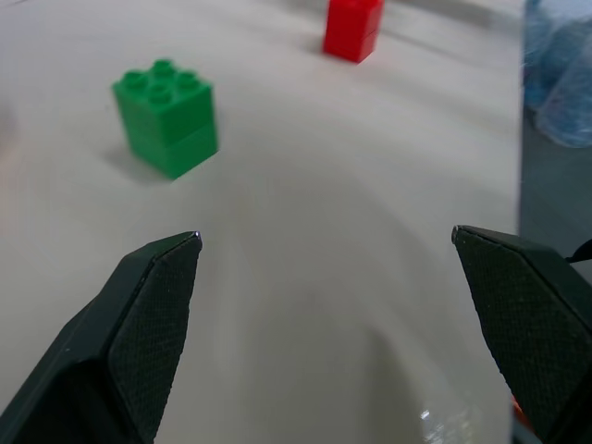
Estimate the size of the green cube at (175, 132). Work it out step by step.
Real size ≈ 5.3 cm
Edge pixels: (154, 63), (187, 172)
Apparent size = sqrt((187 - 154)^2 + (172 - 63)^2) = 114 px
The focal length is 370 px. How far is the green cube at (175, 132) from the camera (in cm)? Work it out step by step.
Distance = focal length * real size / apparent size = 370 * 5.3 / 114 = 17.2 cm
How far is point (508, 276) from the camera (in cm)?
7.8
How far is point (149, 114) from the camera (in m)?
0.16
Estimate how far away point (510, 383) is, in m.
0.08
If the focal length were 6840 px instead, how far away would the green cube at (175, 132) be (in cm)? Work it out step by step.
Distance = focal length * real size / apparent size = 6840 * 5.3 / 114 = 318.0 cm
